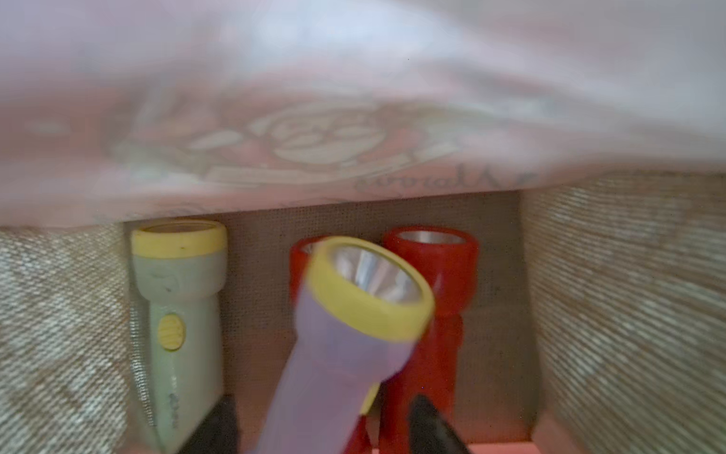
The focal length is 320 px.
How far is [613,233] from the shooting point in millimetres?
125

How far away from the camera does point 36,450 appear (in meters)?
0.084

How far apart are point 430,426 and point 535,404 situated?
0.158m

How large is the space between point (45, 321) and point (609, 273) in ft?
0.662

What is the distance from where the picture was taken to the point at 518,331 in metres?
0.194

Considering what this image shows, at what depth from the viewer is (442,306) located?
0.156 meters

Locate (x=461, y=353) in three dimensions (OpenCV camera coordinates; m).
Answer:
(0.055, 0.068, 0.193)

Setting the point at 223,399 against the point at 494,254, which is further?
the point at 494,254

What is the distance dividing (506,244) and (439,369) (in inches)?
2.86

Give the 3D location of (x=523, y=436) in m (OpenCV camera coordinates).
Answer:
(0.093, 0.116, 0.202)

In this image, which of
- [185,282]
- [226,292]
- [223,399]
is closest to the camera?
[223,399]

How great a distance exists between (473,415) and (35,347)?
214 mm

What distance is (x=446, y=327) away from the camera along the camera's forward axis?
0.535 ft

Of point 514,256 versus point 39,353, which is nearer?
point 39,353

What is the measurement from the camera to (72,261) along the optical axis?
0.389 ft

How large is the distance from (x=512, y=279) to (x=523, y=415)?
7.8 cm

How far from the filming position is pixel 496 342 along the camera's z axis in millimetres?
194

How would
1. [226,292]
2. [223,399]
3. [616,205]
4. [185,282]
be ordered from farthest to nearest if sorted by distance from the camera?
[226,292]
[185,282]
[616,205]
[223,399]

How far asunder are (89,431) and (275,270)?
10.1 cm

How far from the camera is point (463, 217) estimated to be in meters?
0.181

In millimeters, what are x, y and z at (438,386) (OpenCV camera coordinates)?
(38, 77, 171)

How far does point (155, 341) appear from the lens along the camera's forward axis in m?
0.147

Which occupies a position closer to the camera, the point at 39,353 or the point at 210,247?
the point at 39,353
